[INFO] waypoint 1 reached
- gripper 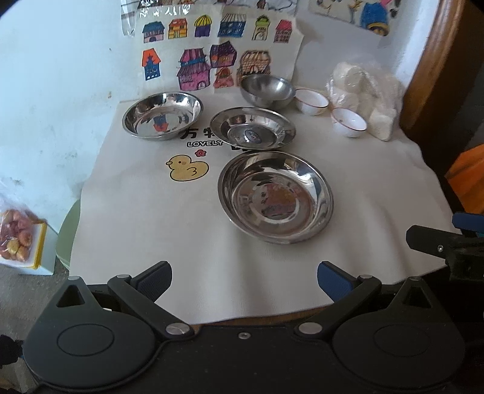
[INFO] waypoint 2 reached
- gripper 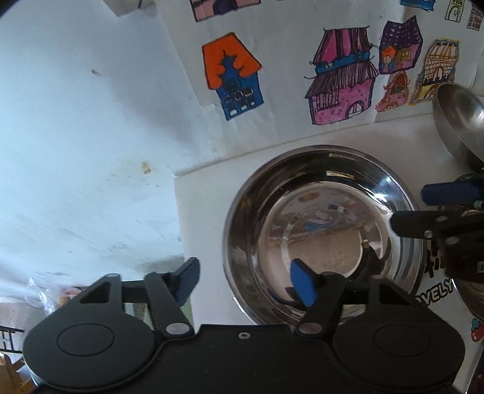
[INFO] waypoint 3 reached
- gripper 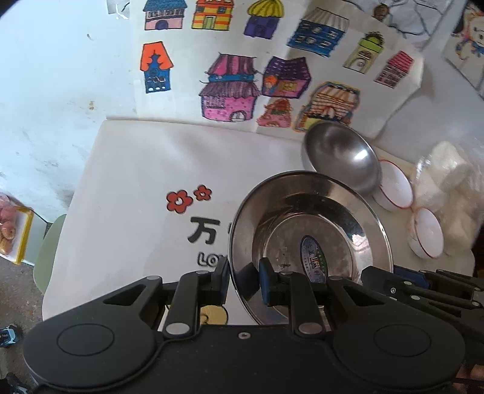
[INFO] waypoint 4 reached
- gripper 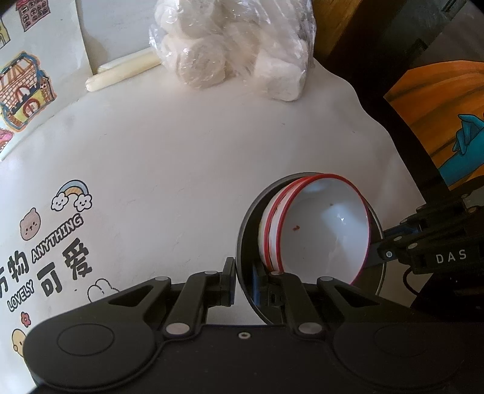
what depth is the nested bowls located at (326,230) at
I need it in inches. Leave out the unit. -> 6.7
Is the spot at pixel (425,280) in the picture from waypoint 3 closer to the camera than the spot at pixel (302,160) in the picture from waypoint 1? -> yes
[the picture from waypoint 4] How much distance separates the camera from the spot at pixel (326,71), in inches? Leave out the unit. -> 12.6
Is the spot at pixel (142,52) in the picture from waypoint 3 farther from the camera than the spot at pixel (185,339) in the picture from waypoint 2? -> yes
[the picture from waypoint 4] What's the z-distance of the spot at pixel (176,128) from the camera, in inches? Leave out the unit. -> 9.5
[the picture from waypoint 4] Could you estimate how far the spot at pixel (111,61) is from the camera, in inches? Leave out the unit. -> 8.9
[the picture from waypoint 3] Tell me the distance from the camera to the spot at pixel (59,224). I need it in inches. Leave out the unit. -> 17.7
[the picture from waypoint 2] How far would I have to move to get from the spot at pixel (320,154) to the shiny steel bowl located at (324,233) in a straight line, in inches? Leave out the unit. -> 2.6
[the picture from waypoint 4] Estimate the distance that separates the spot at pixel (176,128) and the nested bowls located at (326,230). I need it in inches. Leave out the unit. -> 7.7
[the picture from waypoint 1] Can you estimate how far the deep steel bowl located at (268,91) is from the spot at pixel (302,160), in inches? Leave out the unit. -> 9.2
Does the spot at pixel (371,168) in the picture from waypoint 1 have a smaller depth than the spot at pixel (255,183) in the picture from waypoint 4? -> no
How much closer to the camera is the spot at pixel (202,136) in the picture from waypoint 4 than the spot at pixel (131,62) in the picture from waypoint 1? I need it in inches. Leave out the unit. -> 5.7
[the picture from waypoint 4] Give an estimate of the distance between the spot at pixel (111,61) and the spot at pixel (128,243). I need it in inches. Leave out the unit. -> 10.0
